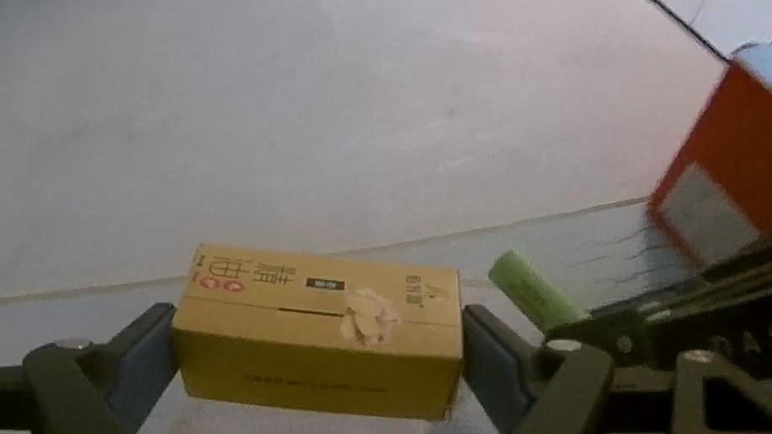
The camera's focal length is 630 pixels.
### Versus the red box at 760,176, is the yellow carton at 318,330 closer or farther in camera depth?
closer

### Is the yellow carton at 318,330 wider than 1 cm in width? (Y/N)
Y

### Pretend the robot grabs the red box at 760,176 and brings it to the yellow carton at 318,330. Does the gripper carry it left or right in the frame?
left

